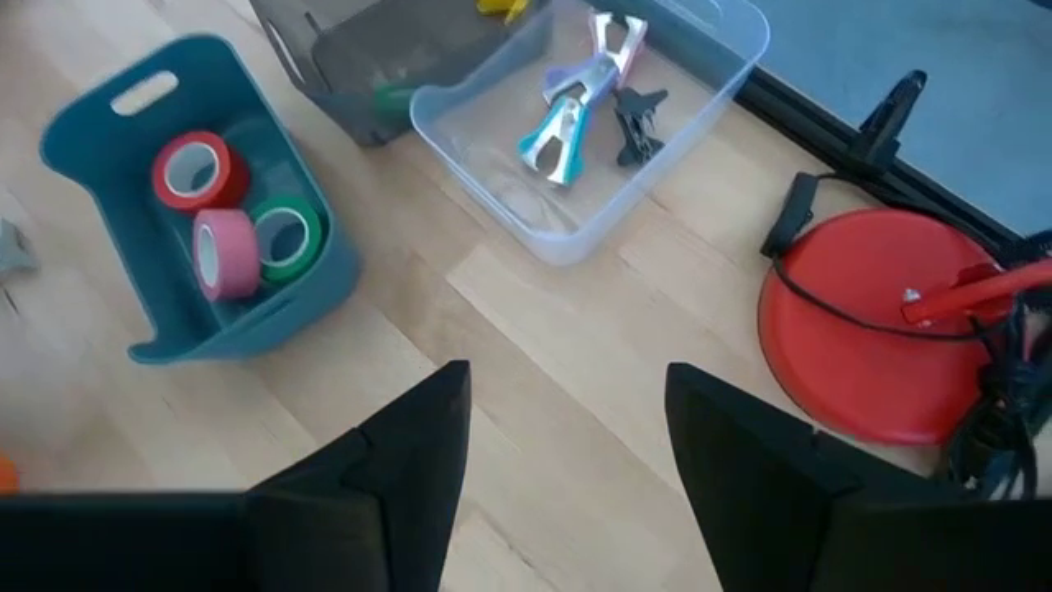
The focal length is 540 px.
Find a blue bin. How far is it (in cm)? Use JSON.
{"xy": [101, 145], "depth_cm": 37.2}
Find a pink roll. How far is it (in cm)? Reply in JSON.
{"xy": [224, 232], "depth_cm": 34.6}
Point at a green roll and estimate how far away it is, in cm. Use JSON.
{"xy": [286, 221], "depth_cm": 39.1}
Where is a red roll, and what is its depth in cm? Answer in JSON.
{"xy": [199, 170], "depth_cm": 40.4}
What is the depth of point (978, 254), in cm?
32.5
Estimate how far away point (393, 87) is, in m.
0.36
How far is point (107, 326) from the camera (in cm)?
39.7
